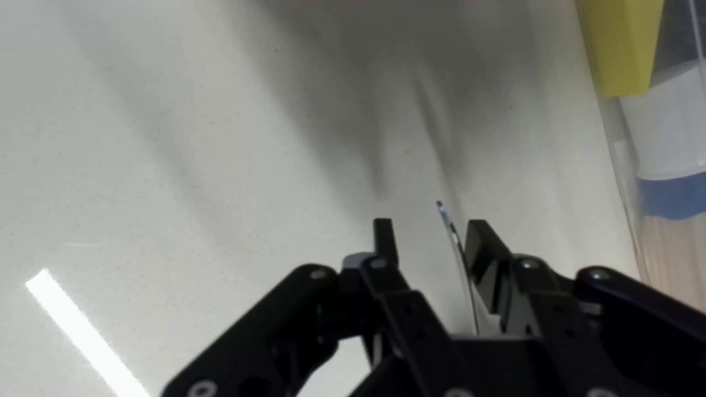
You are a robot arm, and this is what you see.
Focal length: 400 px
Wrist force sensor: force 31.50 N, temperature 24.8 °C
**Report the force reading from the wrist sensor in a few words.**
31.50 N

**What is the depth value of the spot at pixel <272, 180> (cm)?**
18.8

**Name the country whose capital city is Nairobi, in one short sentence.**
Nairobi is the capital of Kenya.

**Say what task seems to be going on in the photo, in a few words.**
Grasping or holding a thin object

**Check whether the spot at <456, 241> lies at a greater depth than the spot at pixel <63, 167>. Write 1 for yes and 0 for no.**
1

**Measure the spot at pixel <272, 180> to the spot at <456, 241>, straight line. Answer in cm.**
10.0

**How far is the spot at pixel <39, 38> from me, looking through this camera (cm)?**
15.9

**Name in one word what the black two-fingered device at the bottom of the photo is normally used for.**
Gripping

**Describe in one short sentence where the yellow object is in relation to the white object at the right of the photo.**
The yellow object is next to the white object, just above it in the photo.

